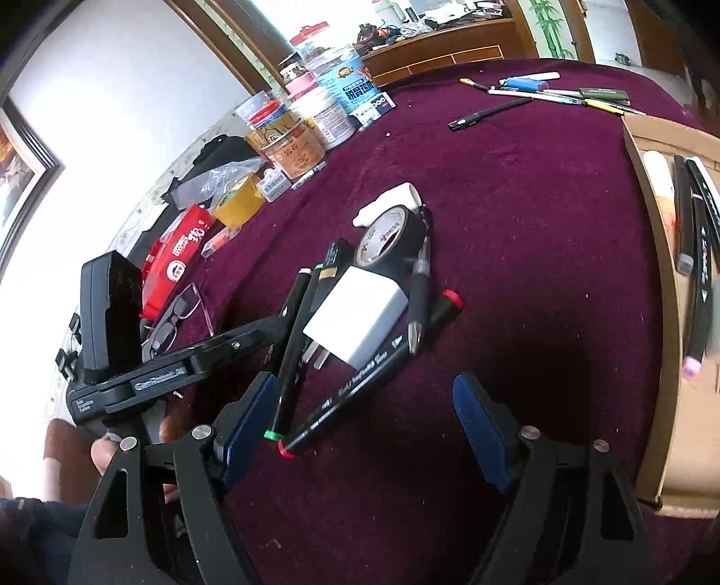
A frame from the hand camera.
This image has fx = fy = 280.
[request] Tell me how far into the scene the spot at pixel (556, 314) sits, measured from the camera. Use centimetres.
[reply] 12.8 cm.
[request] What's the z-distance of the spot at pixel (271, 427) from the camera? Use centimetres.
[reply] 16.8 cm.
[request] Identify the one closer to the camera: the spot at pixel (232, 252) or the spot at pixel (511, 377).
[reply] The spot at pixel (511, 377).
